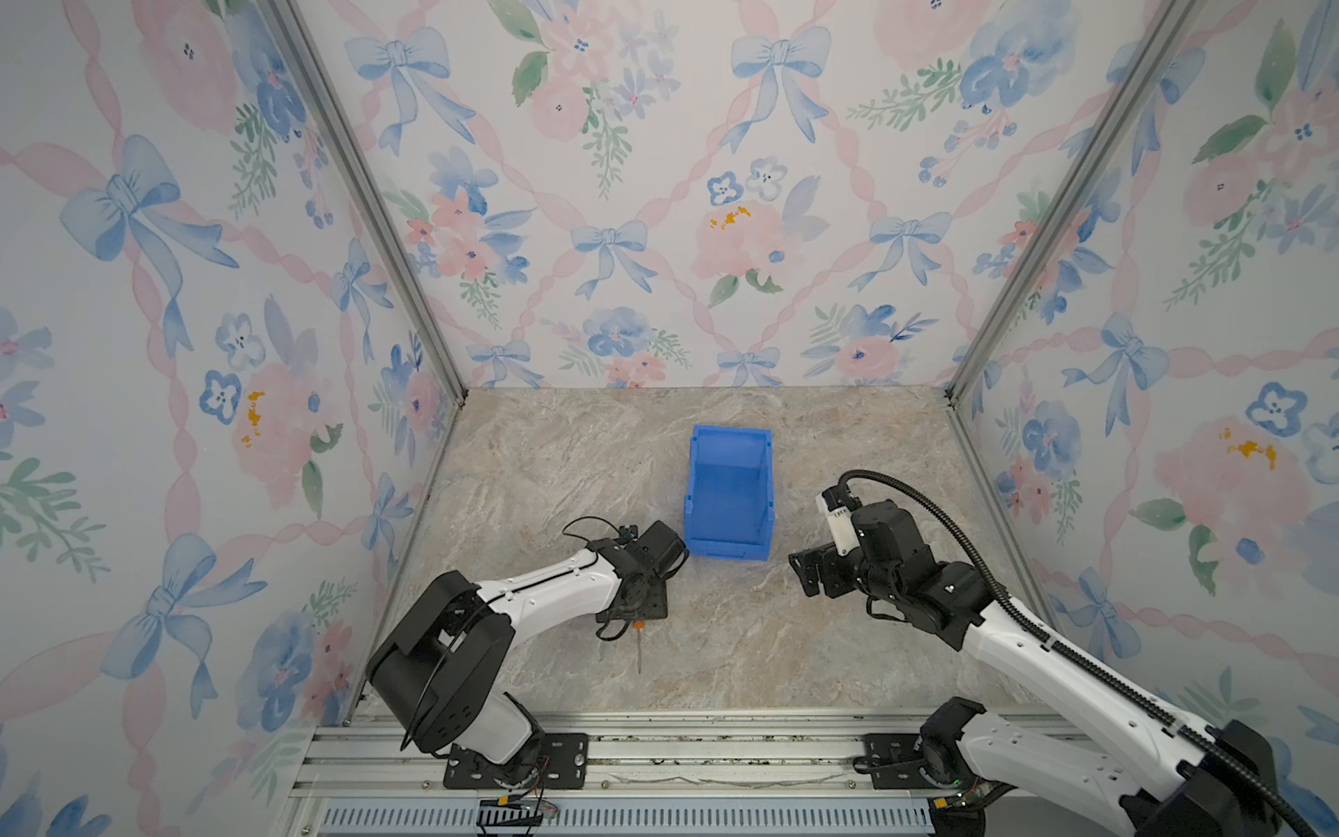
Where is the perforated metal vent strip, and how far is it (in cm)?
(429, 819), 71.5 cm
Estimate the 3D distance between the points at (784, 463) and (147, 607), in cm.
96.0
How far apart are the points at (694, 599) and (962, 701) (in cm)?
42.0
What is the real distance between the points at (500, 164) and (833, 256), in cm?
61.9
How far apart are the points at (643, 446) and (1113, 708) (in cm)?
84.5
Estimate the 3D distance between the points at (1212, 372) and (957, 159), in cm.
48.3
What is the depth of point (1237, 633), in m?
0.62
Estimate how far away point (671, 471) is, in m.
1.08
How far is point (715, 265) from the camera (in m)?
1.02
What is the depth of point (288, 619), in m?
0.71
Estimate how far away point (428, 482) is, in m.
1.13
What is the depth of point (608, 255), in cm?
99.9
